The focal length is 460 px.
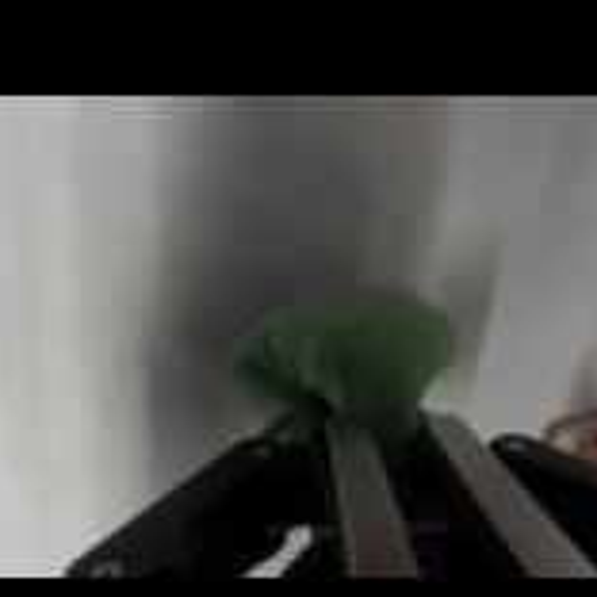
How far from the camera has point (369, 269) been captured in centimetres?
19.3

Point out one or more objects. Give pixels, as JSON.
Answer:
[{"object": "green triangle", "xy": [350, 353]}]

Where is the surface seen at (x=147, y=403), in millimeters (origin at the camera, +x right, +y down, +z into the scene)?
(-66, 46, 193)

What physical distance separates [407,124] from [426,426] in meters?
0.119

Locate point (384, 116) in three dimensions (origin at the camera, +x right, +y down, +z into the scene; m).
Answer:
(0.031, -0.067, 0.181)

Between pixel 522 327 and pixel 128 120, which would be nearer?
pixel 128 120

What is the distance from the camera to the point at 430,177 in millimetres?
188

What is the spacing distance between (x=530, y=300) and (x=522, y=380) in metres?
0.037

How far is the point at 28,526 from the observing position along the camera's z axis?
0.198m

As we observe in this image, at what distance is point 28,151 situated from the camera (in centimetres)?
16.7

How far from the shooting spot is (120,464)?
0.198m

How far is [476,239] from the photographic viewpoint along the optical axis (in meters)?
0.196

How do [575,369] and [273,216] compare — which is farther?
[575,369]

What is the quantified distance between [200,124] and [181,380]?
10.1cm

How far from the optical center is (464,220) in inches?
7.61

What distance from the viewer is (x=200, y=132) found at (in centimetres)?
17.4

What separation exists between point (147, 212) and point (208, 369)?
0.068m

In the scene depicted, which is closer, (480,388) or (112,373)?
(112,373)
